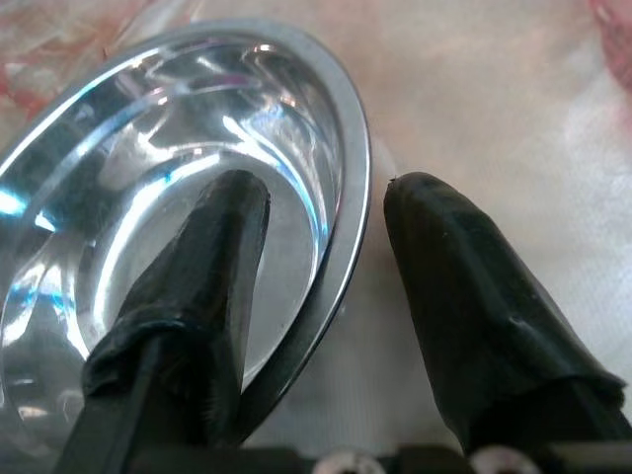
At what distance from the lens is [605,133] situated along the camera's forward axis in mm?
117

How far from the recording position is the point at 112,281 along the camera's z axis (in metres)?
0.15

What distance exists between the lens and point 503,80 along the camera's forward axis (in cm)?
13.5

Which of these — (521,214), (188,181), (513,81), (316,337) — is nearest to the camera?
(316,337)

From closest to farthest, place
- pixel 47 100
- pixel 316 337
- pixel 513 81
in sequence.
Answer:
pixel 316 337
pixel 513 81
pixel 47 100

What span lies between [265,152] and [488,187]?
7.3 cm

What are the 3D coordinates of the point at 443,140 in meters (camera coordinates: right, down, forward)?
(0.042, -0.030, 0.131)

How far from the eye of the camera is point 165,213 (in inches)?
6.10

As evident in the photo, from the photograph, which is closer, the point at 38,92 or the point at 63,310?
the point at 63,310

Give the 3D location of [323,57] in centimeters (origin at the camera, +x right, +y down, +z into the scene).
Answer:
(0.2, -4.4, 10.2)

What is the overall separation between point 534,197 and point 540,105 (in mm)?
34

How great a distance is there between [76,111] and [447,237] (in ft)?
0.44

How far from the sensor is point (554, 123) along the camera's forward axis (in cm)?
12.3

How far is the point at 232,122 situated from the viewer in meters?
0.14

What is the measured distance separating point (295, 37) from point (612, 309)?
0.348 ft

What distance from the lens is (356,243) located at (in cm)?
7.0

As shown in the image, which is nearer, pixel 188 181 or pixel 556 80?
pixel 556 80

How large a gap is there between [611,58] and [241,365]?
145 mm

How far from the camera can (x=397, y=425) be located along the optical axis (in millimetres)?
97

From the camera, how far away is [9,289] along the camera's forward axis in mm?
130

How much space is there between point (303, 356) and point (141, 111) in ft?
0.39

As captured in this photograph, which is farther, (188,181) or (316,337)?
(188,181)

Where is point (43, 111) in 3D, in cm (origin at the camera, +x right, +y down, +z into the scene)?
(-9.5, -4.2, 13.8)
